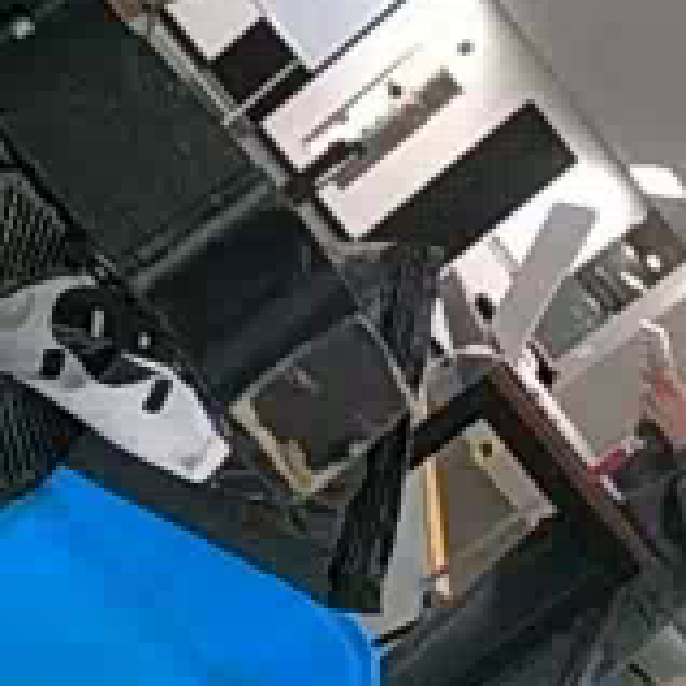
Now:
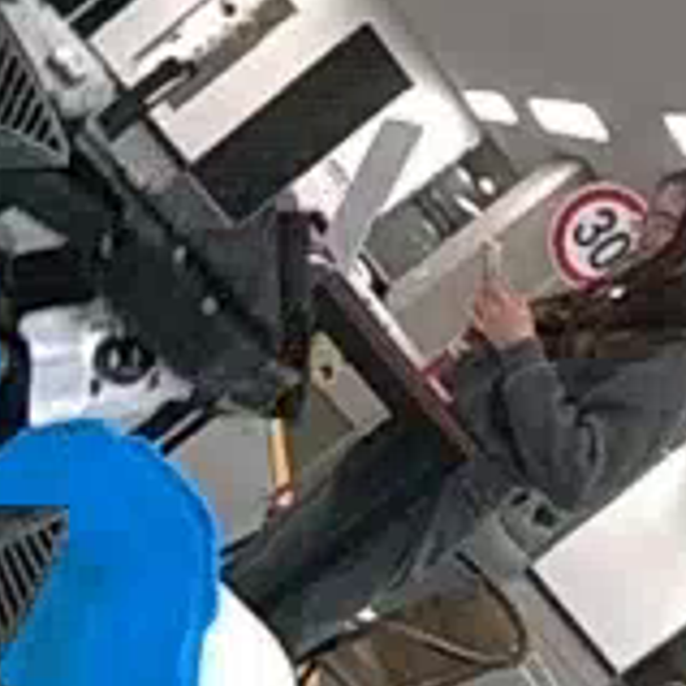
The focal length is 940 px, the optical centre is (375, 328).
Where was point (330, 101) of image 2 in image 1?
[493, 178]
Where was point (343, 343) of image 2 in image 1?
[504, 431]
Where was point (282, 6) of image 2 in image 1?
[447, 87]
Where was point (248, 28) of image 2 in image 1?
[414, 108]
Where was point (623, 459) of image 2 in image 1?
out of view
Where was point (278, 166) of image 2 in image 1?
[440, 242]
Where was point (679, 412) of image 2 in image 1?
out of view
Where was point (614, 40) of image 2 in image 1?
out of view
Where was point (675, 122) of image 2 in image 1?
out of view
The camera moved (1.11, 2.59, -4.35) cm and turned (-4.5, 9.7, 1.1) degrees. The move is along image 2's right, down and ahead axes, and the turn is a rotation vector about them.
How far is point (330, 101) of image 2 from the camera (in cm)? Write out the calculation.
Match in image 1: (493, 178)
Lens distortion: small
Corrected for the turn = (493, 178) rotated by (4.5, -9.7, -1.1) degrees = (330, 102)
Disparity in y = 102 - 101 = 1 px, too small to triangulate
Estimated depth ~ 653.5 cm
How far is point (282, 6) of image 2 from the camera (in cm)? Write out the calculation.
Match in image 1: (447, 87)
Lens distortion: small
Corrected for the turn = (447, 87) rotated by (4.5, -9.7, -1.1) degrees = (282, 6)
Disparity in x = 282 - 282 = 0 px, too small to triangulate
Estimated depth ~ 636.6 cm
